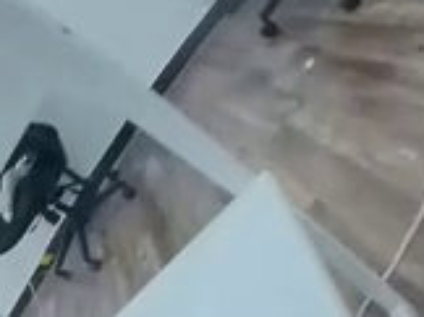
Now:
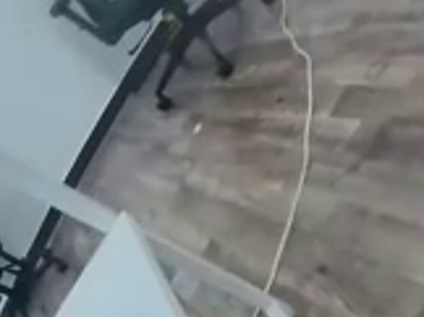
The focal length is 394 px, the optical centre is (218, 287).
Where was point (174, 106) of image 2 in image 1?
[280, 33]
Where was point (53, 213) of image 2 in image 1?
[128, 129]
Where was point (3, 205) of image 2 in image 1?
[75, 119]
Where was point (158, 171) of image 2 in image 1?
[254, 106]
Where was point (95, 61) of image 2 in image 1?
out of view
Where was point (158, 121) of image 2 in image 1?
[258, 48]
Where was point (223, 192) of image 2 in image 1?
[337, 145]
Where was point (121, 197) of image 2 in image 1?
[210, 125]
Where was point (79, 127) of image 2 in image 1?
[165, 43]
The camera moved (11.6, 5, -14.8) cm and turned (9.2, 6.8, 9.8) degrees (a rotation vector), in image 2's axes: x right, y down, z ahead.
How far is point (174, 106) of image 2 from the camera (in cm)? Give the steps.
In image 1: (280, 33)
Lens distortion: too large to triangulate
Depth ~ 166.4 cm
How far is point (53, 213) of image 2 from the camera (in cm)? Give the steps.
In image 1: (128, 129)
Lens distortion: too large to triangulate
Depth ~ 232.8 cm
